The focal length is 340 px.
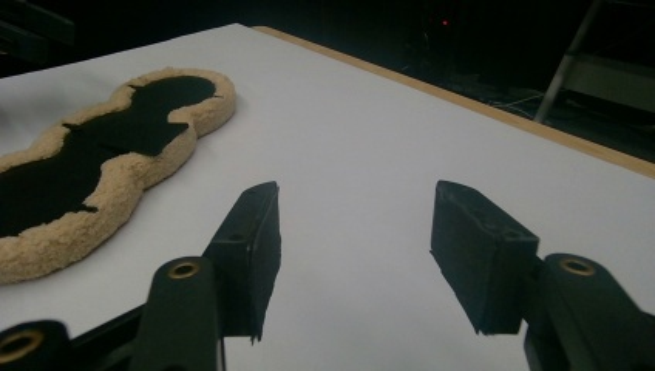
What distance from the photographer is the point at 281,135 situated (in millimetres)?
359

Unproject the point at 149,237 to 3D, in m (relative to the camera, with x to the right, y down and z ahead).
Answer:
(-0.133, 0.039, 0.250)

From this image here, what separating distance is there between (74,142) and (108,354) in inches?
11.99

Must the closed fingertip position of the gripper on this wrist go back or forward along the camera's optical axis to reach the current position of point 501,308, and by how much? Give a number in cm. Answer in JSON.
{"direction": "back", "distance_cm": 4.0}

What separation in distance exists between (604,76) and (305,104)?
1709mm

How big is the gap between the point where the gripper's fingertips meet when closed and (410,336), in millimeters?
130

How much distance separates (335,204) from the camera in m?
0.284

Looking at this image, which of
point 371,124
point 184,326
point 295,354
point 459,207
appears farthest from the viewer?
point 371,124

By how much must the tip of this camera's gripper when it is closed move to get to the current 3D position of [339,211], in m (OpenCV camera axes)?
(0.001, 0.015, 0.166)

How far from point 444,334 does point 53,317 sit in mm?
236

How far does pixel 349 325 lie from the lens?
0.205m

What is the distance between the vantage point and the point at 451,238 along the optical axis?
87 millimetres

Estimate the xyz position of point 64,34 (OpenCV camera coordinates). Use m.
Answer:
(-0.267, -0.153, 0.339)

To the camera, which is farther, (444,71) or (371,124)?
(444,71)

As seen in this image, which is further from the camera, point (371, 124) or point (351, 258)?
point (371, 124)

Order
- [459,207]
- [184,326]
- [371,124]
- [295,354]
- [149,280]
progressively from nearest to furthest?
[184,326], [459,207], [295,354], [149,280], [371,124]

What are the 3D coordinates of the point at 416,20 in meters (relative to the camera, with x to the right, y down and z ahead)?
(0.488, -0.896, 1.823)

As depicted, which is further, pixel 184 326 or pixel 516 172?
pixel 516 172

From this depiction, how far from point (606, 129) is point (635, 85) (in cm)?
29.8

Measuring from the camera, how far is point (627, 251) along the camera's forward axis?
257 mm

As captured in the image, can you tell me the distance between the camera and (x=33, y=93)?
1.339 feet

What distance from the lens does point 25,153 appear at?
278 millimetres

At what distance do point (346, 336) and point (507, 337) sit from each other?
9.8 centimetres

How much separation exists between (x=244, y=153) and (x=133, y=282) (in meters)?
0.153

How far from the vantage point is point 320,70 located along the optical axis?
1.605ft

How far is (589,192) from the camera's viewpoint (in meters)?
0.307

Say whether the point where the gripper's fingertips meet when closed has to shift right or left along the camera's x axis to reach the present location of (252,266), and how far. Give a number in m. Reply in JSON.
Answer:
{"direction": "left", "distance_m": 0.024}
